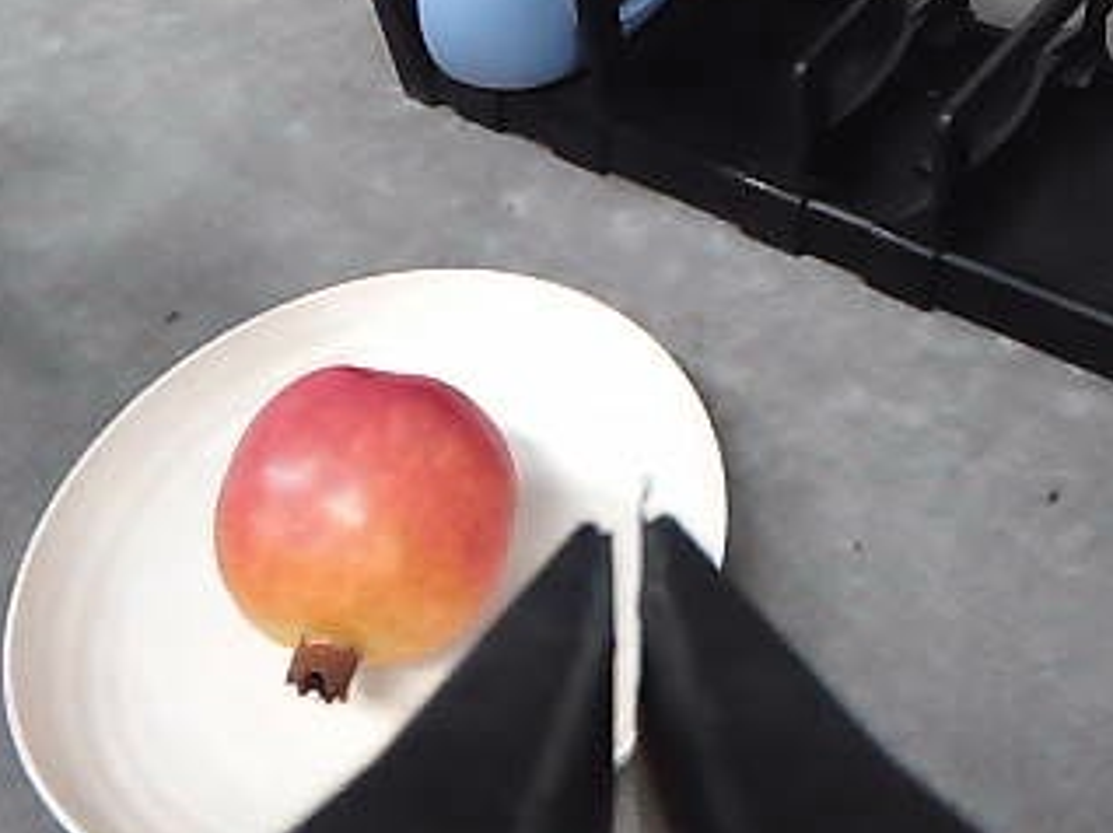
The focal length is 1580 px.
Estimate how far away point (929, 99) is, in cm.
54.9
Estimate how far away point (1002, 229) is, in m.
0.51
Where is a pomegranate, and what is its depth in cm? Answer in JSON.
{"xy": [365, 509], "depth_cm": 39.2}
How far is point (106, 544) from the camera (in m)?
0.46
